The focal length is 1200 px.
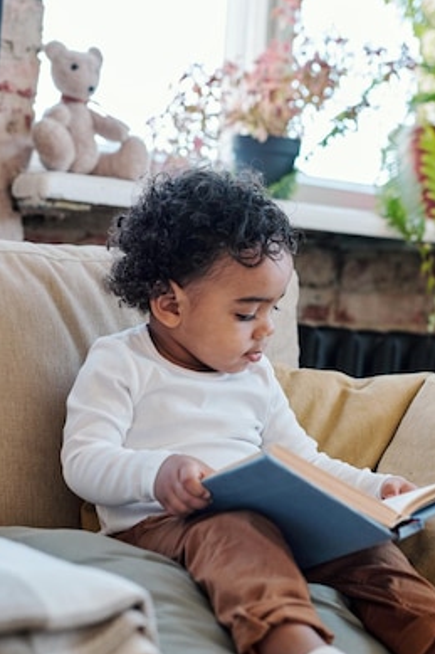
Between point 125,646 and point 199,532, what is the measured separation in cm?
39

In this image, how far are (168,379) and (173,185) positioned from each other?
290 millimetres

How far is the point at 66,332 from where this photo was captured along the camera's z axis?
1667mm

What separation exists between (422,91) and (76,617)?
2.27 metres

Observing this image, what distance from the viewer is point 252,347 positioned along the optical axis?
1624 mm

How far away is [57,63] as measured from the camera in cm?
242

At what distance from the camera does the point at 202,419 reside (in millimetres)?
1601

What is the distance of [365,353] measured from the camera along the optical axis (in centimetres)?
288

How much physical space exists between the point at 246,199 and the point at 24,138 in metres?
0.88

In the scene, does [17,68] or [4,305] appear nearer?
[4,305]

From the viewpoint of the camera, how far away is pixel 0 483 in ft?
5.02

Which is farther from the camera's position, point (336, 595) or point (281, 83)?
point (281, 83)

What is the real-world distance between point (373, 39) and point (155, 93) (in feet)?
2.13

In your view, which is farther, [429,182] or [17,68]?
[429,182]

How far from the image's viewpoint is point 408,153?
115 inches

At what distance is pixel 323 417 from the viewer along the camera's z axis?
1.81m

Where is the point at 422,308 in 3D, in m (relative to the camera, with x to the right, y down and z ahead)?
(0.53, -0.05, 3.12)

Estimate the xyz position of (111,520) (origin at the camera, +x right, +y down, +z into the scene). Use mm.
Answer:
(-134, 245, 1528)

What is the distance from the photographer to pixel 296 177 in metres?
2.70

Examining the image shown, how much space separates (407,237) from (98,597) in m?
1.95

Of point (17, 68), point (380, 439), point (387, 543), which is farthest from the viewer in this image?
point (17, 68)

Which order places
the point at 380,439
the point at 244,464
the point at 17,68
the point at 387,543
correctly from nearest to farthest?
the point at 244,464, the point at 387,543, the point at 380,439, the point at 17,68

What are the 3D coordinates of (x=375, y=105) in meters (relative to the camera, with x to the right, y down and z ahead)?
(0.38, -0.53, 2.88)
